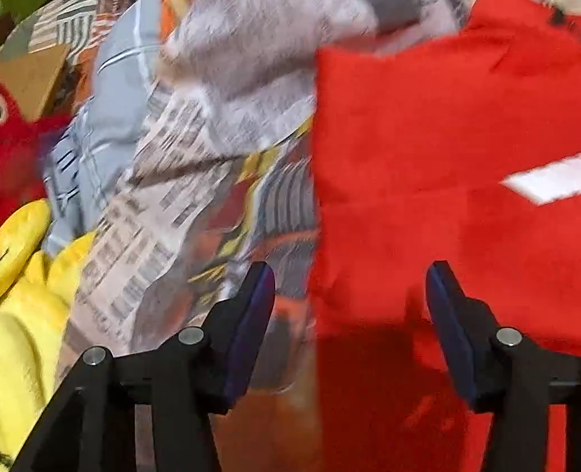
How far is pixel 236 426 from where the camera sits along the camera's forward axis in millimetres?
184

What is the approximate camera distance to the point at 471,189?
18.4cm

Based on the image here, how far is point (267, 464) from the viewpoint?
168 millimetres

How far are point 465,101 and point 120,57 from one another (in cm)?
28.3

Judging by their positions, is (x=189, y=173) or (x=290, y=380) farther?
(x=189, y=173)

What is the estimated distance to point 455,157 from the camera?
7.59 inches

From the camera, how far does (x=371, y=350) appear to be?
6.97 inches

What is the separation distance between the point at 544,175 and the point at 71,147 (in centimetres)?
41.8

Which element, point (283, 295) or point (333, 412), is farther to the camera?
point (283, 295)

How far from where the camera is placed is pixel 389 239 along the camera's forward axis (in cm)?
18.8

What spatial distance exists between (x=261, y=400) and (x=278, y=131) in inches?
8.04

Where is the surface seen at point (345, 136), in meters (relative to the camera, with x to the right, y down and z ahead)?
(0.035, -0.065, 0.216)

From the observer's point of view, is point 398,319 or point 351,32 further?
point 351,32

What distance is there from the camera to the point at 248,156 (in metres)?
0.271

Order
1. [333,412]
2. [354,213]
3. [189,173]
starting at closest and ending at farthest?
1. [333,412]
2. [354,213]
3. [189,173]

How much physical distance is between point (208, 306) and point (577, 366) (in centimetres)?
20.8

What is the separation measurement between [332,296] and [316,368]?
4.4cm

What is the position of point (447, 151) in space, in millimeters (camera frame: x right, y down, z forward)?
(98, -51, 195)

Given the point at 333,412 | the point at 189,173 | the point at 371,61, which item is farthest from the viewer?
the point at 189,173

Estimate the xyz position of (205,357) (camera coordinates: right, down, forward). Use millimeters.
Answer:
(-21, 30, 80)

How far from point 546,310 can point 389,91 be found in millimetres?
174

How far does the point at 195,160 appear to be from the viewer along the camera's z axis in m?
0.259

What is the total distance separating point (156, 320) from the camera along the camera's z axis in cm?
21.8
